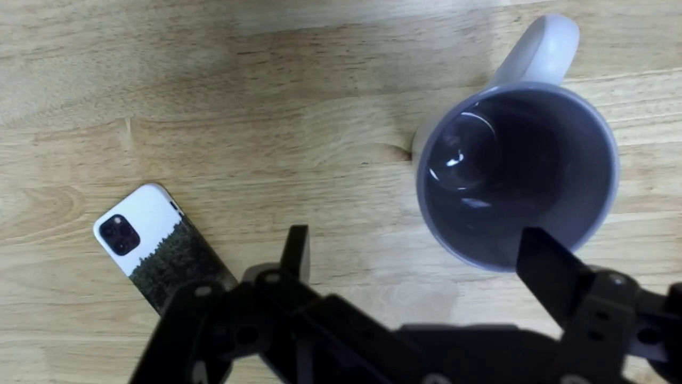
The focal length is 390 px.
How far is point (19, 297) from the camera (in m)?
0.362
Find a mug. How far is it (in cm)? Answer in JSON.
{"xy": [514, 152], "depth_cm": 26.7}
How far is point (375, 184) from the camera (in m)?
0.305
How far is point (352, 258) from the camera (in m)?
0.321
